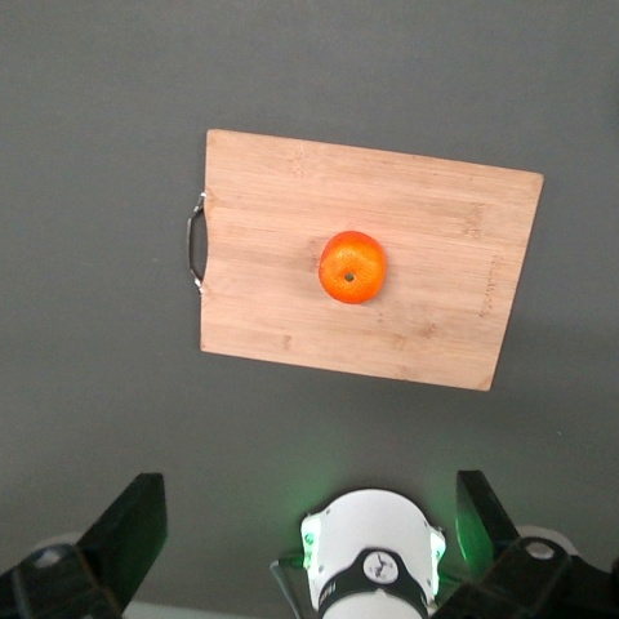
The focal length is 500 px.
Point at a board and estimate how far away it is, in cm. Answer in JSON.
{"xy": [444, 221], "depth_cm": 49.8}
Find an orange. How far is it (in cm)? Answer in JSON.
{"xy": [352, 267], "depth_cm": 46.4}
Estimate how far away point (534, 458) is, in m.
0.598
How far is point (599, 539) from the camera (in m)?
0.633
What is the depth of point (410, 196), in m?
0.492
